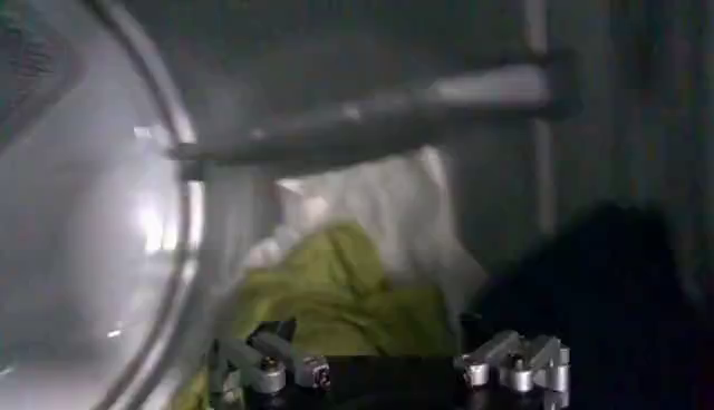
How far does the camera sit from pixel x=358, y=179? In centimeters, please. Approximately 24.7 centimeters
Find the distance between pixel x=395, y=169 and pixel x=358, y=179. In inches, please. Approximately 1.0 inches
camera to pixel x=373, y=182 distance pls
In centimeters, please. Approximately 24.7 centimeters
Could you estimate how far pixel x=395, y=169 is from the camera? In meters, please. Approximately 0.247 meters
